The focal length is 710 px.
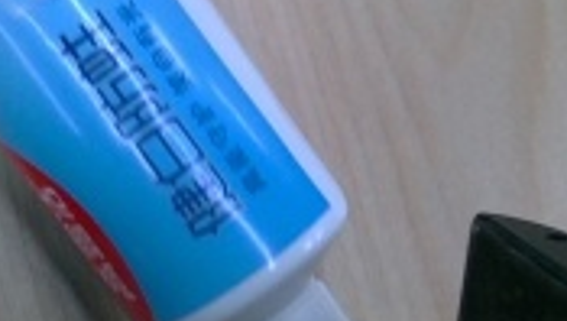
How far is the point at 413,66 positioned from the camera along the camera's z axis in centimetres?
14.7

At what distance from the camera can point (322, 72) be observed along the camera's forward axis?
14.0 cm

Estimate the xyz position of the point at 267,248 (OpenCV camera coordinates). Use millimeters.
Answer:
(-2, 12, 95)

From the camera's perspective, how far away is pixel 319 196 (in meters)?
0.100

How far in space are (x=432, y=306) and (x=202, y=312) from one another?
0.209ft

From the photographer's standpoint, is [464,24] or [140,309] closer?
[140,309]

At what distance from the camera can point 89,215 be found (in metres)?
0.095

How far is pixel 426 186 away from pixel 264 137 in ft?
0.188

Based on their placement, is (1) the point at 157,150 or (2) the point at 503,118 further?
(2) the point at 503,118

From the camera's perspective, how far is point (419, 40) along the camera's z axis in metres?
0.148

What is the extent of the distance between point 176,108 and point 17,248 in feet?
0.145

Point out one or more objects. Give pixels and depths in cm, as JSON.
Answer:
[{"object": "tube", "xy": [102, 79], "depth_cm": 9.1}]

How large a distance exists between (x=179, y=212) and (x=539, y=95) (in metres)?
0.092

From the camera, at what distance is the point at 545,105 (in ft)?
0.516

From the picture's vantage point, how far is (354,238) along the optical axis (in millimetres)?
140

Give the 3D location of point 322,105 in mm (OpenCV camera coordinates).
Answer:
(7, -10, 139)

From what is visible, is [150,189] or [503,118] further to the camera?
[503,118]

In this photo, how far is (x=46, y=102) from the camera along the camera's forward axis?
0.091 metres
